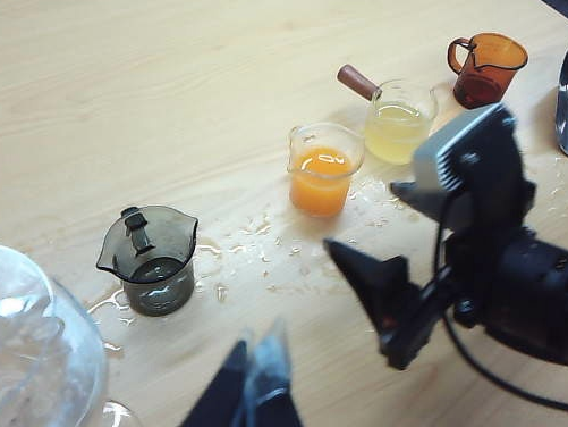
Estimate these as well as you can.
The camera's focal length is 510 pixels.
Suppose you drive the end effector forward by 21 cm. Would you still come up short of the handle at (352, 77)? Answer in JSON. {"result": true}
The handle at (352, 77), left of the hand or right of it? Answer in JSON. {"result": "right"}
